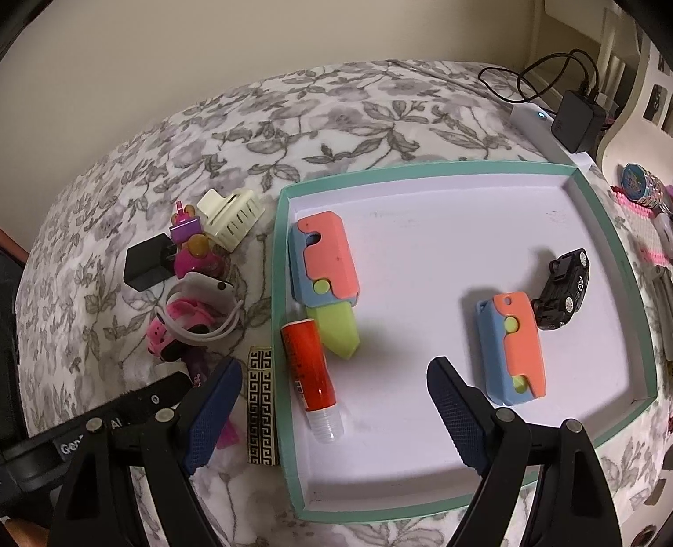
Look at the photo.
The distance from the camera to the spot at pixel (105,223) is 29.6 cm.
The Euclidean distance from the spot at pixel (213,136) to the spot at pixel (308,414) measures 36.3 cm.
The range from the camera to the spot at pixel (308,414) is 13.9 cm.
The range from the camera to the spot at pixel (359,216) is 21.1 cm.
The camera sees the spot at pixel (171,130) at a depth of 37.3 cm.
Given the spot at pixel (286,224) and the spot at pixel (213,136), the farther one from the lens is the spot at pixel (213,136).
The distance separating the spot at pixel (171,130) and the spot at pixel (286,224) is roughly 38.7 cm.
Straight-line distance, the spot at pixel (274,514) to the spot at pixel (105,223): 43.2 cm.
